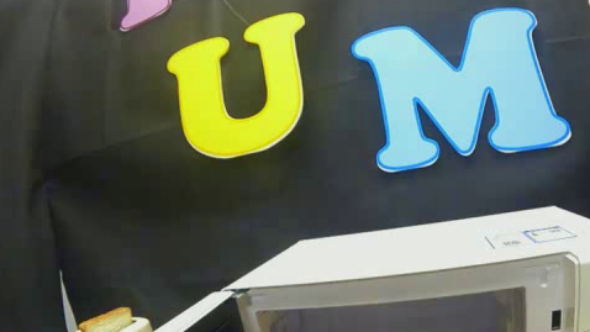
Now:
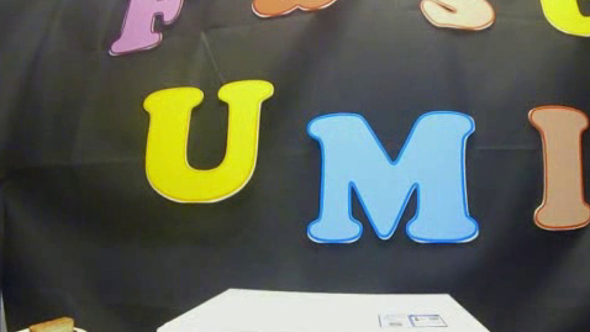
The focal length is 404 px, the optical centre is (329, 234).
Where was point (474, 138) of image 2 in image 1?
[539, 32]
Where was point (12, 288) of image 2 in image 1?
[74, 290]
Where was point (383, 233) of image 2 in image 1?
[464, 149]
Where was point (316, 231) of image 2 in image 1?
[387, 159]
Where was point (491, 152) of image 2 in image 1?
[561, 44]
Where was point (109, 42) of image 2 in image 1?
[117, 20]
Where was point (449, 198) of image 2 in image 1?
[530, 98]
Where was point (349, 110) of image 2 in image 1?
[394, 24]
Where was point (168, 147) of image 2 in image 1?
[203, 103]
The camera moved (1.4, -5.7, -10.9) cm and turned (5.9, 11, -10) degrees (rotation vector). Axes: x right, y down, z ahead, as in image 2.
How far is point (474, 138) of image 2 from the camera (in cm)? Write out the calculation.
In image 1: (539, 32)
Lens distortion: too large to triangulate
Depth ≈ 76.8 cm
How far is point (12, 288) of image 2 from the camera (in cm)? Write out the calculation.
In image 1: (74, 290)
Lens distortion: too large to triangulate
Depth ≈ 83.4 cm
